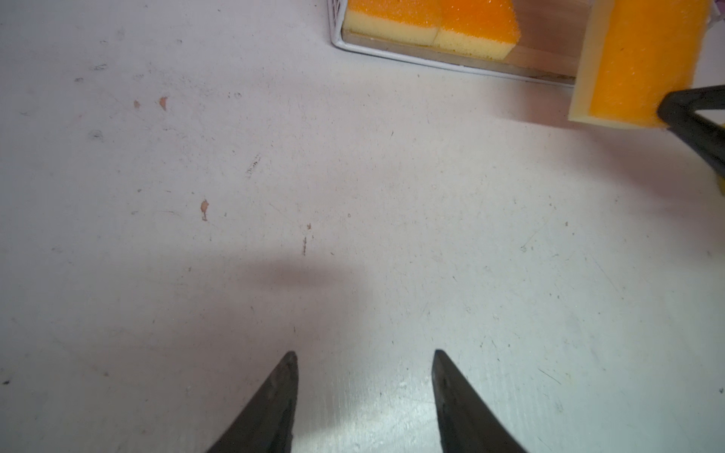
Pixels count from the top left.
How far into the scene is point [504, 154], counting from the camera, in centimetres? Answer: approx. 21 centimetres
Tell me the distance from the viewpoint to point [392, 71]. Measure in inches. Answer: approx. 8 inches
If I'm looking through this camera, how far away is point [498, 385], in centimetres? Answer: approx. 16 centimetres
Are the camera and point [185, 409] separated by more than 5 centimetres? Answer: yes
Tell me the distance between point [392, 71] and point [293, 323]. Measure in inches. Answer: approx. 7 inches
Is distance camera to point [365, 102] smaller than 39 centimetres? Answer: yes
